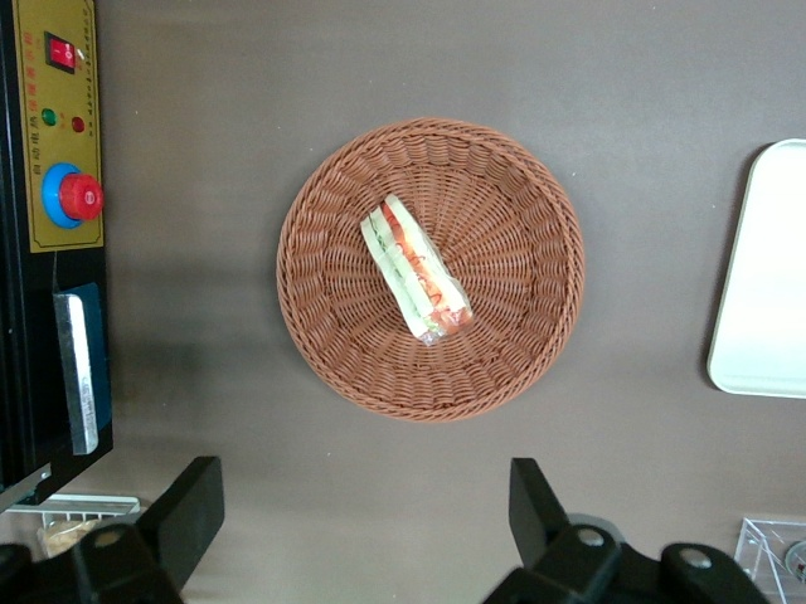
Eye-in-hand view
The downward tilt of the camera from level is 78°.
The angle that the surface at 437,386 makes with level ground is 48°.
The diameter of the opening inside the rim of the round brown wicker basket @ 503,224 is 27.5 cm.
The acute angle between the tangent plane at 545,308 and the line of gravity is 36°.
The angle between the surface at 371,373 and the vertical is 45°.
